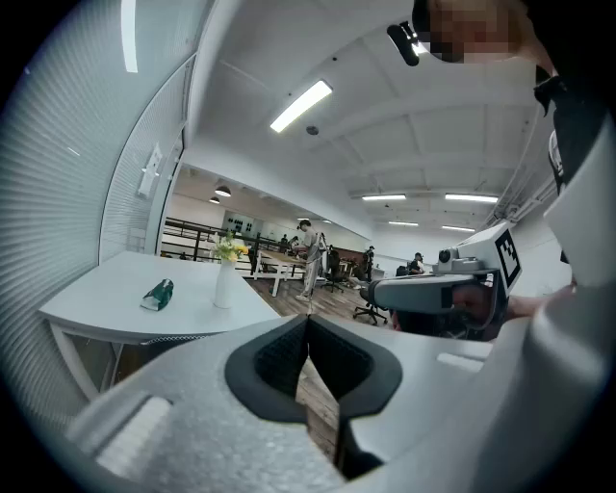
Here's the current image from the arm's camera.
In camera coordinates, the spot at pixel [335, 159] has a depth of 3.5 metres.
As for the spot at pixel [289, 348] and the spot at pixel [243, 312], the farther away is the spot at pixel [243, 312].
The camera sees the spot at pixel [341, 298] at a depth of 3.5 metres.
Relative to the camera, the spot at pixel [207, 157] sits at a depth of 2.3 metres.
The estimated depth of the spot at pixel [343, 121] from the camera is 2.3 metres.
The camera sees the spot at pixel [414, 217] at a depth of 4.8 metres.
